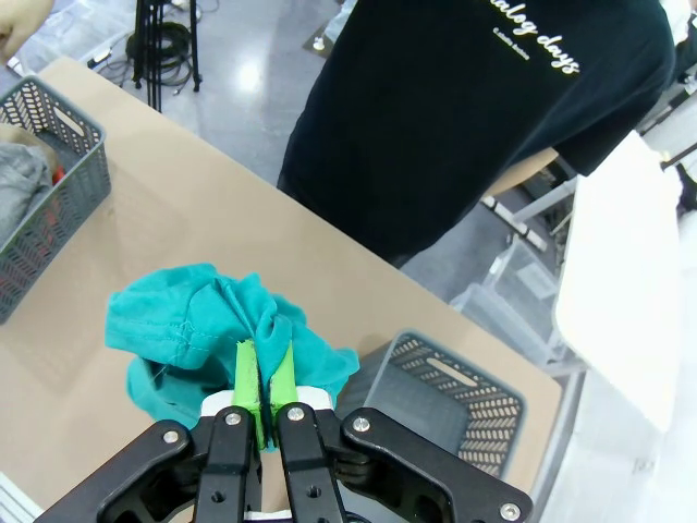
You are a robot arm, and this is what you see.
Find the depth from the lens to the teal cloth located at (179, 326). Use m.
approx. 0.135 metres
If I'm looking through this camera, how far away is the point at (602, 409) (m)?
approx. 1.510 metres
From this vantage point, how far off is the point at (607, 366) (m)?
approx. 0.732 metres
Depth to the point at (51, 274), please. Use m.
approx. 0.437 metres
